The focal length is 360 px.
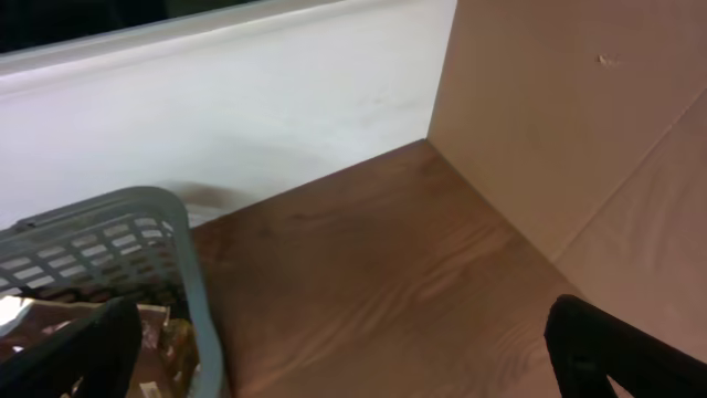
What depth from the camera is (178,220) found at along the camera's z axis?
1.363 feet

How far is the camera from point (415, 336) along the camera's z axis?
1.973ft

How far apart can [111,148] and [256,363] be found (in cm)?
41.2

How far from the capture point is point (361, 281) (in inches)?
26.23

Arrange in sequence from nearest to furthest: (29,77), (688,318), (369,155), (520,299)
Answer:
(29,77) → (688,318) → (520,299) → (369,155)

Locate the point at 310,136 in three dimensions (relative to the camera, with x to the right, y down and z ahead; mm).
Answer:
(-80, -125, 736)

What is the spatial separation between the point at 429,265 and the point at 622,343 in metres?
0.63

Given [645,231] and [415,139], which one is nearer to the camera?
[645,231]

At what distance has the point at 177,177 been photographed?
25.77 inches

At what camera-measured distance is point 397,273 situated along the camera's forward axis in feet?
2.22

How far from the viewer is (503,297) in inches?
25.39

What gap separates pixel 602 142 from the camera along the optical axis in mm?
517

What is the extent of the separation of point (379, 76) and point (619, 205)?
461 millimetres

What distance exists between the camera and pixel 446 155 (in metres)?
0.87

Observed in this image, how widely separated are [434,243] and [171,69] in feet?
1.81

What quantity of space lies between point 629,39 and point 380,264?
0.50m

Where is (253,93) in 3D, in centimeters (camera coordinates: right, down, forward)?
(-16.5, -17.7, 60.9)

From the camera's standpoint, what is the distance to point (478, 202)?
2.578ft

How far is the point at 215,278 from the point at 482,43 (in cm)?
65.5

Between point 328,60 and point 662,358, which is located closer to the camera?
point 662,358

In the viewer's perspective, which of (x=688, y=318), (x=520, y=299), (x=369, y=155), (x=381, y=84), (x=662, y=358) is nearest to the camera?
(x=662, y=358)

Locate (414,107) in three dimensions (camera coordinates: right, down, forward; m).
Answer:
(0.148, -0.206, 0.823)

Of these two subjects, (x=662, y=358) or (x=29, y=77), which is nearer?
(x=662, y=358)
